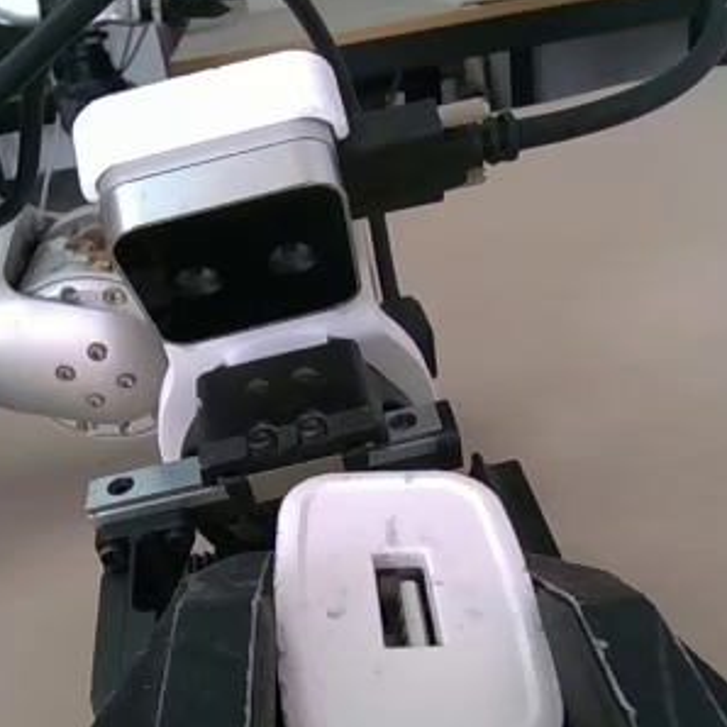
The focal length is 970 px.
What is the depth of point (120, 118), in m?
0.161
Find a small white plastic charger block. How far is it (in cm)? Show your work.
Location: (171, 115)
Edges: (77, 152), (338, 88)
Apparent size = √((338 - 77)² + (152 - 88)²) = 269 px
Real size ≈ 4.5 cm
Distance = focal length × real size / apparent size = 970 × 4.5 / 269 = 16.2 cm
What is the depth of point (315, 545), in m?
0.090
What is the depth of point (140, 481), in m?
0.186
